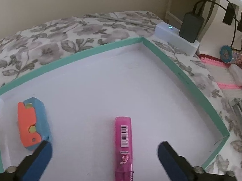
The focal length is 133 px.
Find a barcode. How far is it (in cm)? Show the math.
Position in the image: (124, 136)
Edge pixels: (124, 125), (124, 147)
Span in the image = 147 − 125 = 22 px
True span ≈ 2.5 cm
Depth = focal length × true span / span in the image = 133 × 2.5 / 22 = 15.1 cm
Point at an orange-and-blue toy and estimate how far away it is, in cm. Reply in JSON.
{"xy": [34, 122], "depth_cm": 14.7}
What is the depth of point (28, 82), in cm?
19.6
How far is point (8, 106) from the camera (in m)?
0.185
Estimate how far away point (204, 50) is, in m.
0.255
